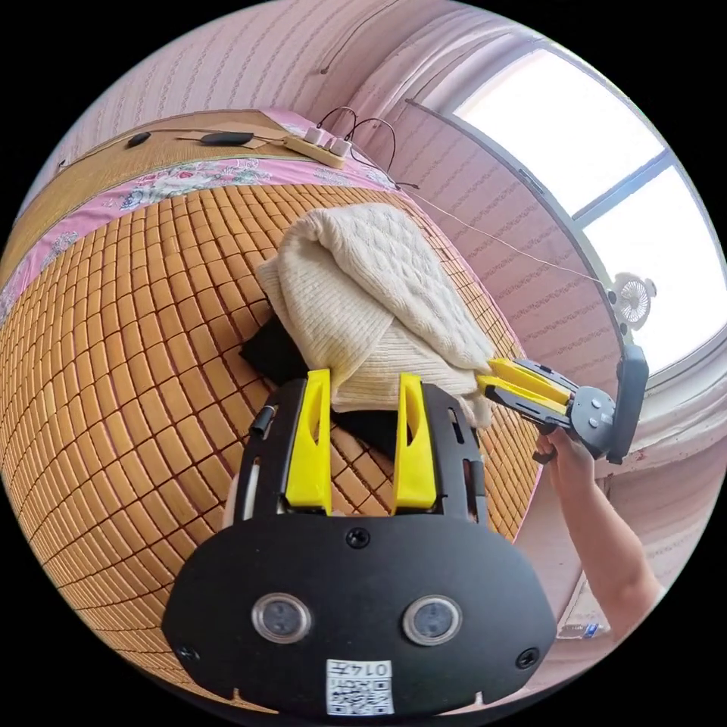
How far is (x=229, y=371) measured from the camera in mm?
167

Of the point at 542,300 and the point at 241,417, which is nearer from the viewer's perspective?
the point at 241,417

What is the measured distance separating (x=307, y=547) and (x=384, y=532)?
20 mm

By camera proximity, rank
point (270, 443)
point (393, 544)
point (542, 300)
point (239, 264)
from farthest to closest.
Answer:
1. point (542, 300)
2. point (239, 264)
3. point (270, 443)
4. point (393, 544)

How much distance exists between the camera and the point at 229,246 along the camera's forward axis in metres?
0.206

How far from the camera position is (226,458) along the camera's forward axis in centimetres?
14.2

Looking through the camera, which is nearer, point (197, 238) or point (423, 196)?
point (197, 238)

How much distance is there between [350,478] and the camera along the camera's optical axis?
0.604ft

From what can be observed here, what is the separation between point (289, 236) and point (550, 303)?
3.738 feet

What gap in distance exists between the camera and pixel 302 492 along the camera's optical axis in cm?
6.1

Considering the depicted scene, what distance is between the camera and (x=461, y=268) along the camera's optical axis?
47.9 centimetres

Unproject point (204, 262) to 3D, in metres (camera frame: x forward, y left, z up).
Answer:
(0.184, 0.190, 0.125)

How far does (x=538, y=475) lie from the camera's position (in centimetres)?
35.4

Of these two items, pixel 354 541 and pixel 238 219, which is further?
pixel 238 219

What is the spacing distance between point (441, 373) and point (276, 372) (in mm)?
149

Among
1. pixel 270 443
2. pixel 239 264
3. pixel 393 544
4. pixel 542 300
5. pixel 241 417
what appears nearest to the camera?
pixel 393 544

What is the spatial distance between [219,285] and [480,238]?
3.730 ft

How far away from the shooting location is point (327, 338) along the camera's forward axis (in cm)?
14.4

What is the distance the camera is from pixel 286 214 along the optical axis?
0.270 metres

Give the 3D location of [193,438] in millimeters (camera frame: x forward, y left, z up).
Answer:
(133, 142, -55)

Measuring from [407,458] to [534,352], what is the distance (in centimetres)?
120.2

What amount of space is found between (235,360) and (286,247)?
108 mm

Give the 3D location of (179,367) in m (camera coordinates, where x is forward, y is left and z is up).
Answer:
(0.144, 0.167, 0.002)
